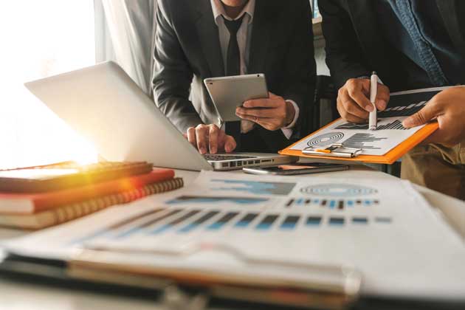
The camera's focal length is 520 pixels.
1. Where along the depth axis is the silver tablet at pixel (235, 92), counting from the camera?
About 112.1 centimetres.
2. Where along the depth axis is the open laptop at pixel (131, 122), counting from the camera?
About 82.4 centimetres.
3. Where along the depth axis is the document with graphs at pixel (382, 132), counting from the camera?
About 93.5 centimetres.
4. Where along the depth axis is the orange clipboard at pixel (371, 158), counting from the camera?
About 83.5 centimetres.
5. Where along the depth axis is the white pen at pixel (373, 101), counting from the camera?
About 100.4 centimetres.
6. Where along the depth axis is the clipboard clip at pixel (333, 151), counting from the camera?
About 91.2 centimetres.
